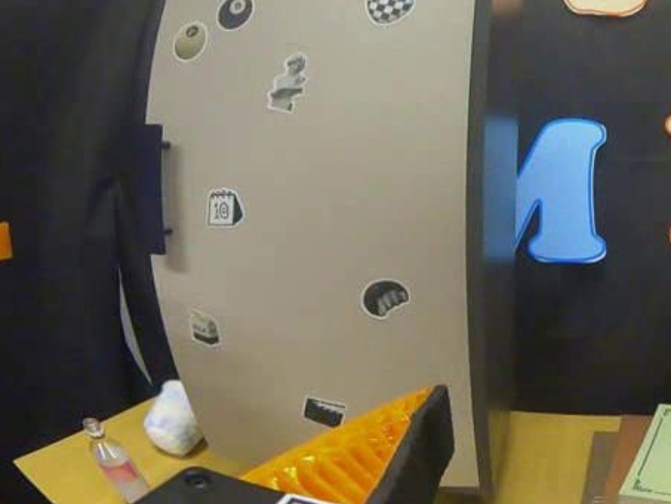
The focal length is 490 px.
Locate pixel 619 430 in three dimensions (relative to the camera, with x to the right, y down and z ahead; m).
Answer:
(0.417, 0.350, 0.617)

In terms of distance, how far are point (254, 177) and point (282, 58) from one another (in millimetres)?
139

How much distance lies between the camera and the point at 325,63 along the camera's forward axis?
0.44 metres

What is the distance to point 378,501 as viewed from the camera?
9.2cm

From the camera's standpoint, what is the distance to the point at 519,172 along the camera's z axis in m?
0.80

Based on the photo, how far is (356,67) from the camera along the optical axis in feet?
1.38

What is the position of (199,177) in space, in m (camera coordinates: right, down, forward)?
(-0.166, -0.088, 0.536)

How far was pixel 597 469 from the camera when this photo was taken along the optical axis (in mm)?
592

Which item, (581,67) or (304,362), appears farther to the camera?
(581,67)

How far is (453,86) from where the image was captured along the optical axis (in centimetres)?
38.5

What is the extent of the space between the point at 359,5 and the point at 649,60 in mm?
625

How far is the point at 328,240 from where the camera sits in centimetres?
47.5

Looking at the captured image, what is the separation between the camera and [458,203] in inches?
16.05

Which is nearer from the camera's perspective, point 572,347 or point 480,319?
point 480,319

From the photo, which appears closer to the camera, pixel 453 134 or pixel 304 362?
pixel 453 134

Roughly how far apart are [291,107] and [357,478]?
0.42m

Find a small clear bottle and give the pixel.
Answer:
(114, 464)

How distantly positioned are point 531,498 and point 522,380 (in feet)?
1.13
